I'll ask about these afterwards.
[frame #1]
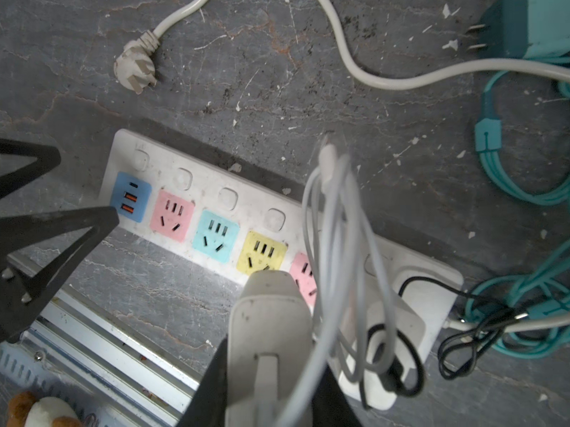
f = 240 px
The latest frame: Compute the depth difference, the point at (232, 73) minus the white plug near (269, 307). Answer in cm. 14.1 cm
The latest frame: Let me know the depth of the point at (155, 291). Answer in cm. 23.9 cm
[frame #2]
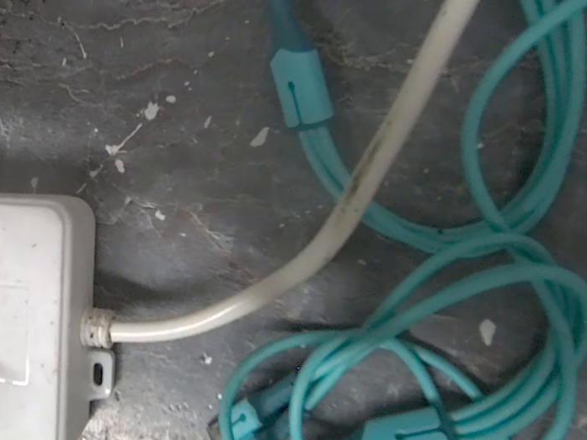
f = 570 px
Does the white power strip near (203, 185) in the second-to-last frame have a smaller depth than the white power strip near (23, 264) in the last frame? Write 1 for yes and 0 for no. 0
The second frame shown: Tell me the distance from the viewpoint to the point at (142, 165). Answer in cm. 18.6 cm
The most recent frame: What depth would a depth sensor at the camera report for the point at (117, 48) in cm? 18.3 cm
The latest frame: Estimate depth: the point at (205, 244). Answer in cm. 18.9 cm
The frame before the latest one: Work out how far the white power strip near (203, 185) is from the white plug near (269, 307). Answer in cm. 14.3 cm
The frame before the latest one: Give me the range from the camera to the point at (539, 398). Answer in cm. 20.9 cm
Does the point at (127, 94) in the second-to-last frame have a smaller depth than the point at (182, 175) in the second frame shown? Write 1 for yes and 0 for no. 0
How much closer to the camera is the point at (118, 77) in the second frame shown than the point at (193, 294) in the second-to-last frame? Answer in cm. 5.0 cm
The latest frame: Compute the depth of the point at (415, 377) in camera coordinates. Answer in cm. 19.4 cm
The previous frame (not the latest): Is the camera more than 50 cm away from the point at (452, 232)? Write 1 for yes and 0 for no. 0
